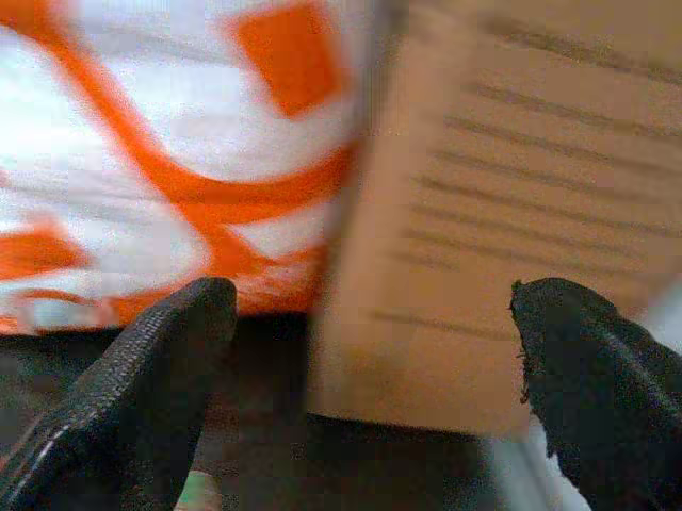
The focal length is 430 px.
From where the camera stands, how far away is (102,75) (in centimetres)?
22.6

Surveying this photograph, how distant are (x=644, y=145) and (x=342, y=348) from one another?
8.04 inches

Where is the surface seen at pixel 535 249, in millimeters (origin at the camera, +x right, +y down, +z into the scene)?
(108, -1, 240)

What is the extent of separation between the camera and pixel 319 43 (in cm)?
23.7

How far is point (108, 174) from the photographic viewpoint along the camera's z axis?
0.26 meters

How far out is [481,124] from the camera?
0.637 ft

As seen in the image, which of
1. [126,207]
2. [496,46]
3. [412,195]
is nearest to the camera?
[496,46]

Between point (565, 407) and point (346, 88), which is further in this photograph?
point (346, 88)

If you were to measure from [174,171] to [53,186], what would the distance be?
0.241ft

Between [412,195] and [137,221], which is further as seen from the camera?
[137,221]

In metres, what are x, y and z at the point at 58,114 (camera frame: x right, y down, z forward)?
(-0.156, -0.075, 0.237)

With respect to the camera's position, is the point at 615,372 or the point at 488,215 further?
the point at 488,215

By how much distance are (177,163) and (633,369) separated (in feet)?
0.83

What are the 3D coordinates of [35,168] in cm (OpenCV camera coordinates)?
(-18.1, -4.9, 25.4)

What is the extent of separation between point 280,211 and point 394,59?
0.486ft

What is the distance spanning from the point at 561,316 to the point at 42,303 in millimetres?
360

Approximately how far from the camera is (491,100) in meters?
0.19

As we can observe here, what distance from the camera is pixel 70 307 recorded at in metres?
0.33

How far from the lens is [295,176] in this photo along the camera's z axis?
0.29m

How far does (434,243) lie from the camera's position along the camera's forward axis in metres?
0.23

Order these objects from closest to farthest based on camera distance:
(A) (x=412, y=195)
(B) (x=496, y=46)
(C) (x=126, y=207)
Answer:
1. (B) (x=496, y=46)
2. (A) (x=412, y=195)
3. (C) (x=126, y=207)

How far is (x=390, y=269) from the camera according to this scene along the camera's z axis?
247 millimetres

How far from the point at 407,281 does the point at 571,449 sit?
17.6cm
